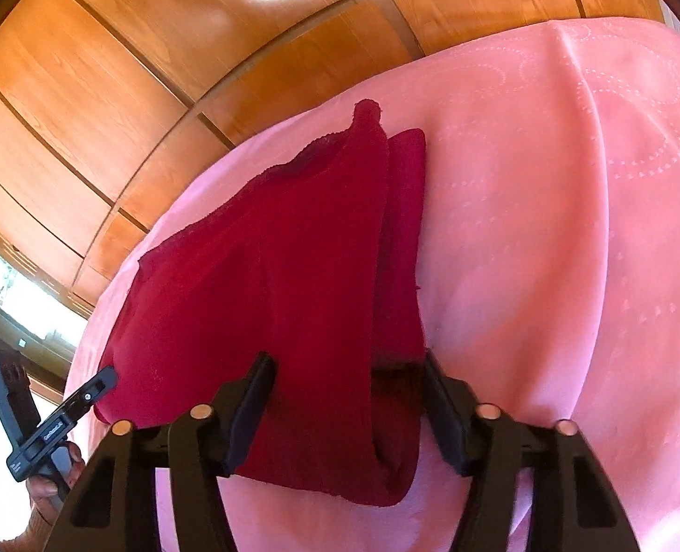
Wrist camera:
Which one's nearer, the spot at (209, 393) or the spot at (467, 233)?
a) the spot at (209, 393) b) the spot at (467, 233)

b

Which one's nearer, the spot at (224, 62) or the spot at (432, 470)?
a) the spot at (432, 470) b) the spot at (224, 62)

a

Which one's nearer, the spot at (404, 289) or the spot at (482, 127)?
a) the spot at (482, 127) b) the spot at (404, 289)

b

Depth to the spot at (268, 363), please.
a) 60mm b) 19mm c) 107mm d) 34mm

c

